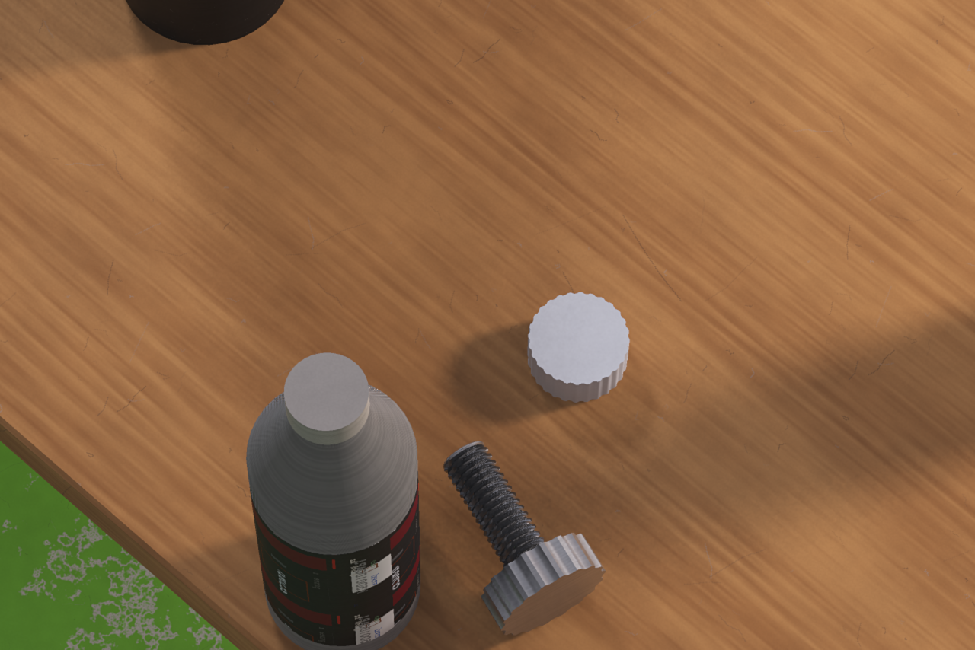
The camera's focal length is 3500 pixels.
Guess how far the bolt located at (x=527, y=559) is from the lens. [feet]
I'd say 4.5 ft.
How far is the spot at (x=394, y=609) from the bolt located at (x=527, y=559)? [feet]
Around 0.2 ft.
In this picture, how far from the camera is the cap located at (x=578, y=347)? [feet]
The camera is 4.7 ft from the cap located at (x=578, y=347).
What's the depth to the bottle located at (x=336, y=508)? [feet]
Maybe 4.2 ft.
